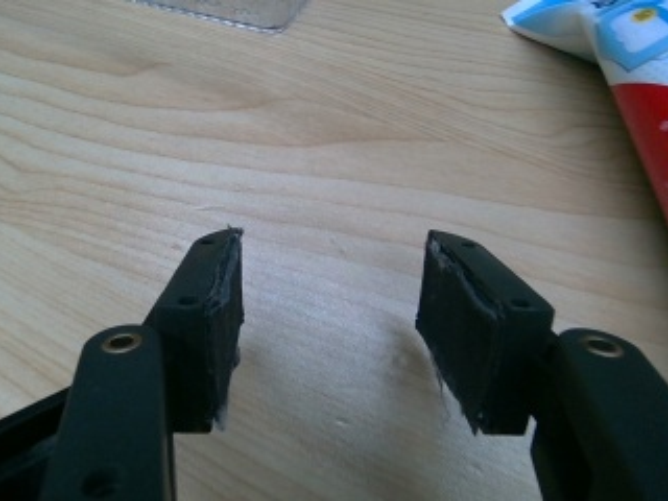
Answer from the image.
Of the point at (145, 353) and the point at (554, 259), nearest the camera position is the point at (145, 353).
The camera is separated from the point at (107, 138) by 0.15m.
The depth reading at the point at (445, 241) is 0.09m.
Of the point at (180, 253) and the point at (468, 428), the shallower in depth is the point at (468, 428).
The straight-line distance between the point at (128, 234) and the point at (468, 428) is 0.10m.
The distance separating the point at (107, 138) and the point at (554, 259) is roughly 0.15m.
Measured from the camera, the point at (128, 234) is 0.13m away.
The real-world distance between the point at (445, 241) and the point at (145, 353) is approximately 0.06m.
